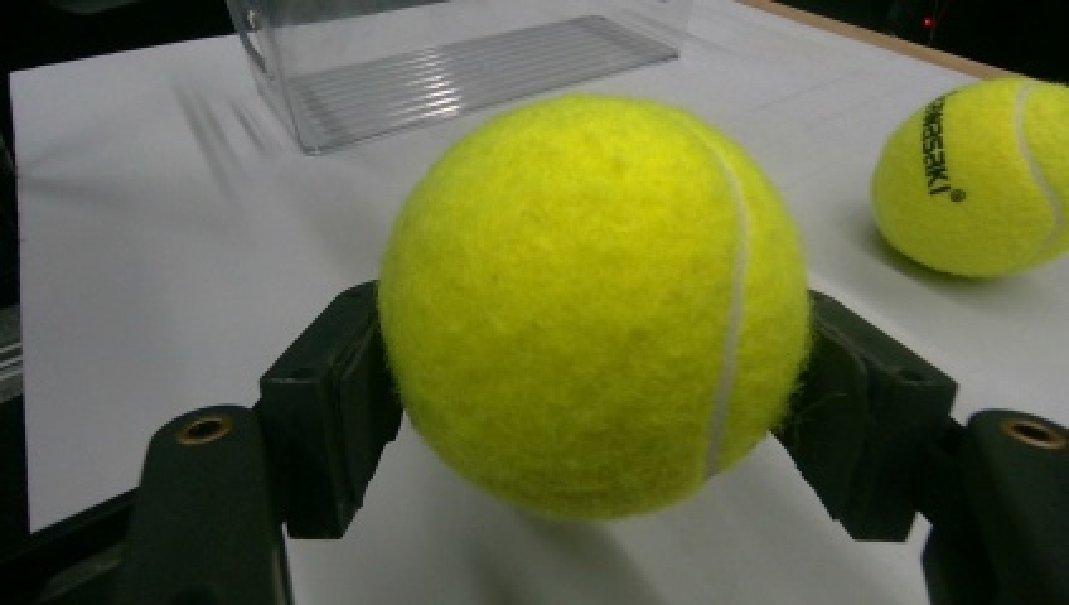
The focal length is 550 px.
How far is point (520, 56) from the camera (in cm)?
29.6
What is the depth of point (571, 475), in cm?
6.2
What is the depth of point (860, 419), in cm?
7.2
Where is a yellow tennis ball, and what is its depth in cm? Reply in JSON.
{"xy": [969, 180], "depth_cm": 16.6}
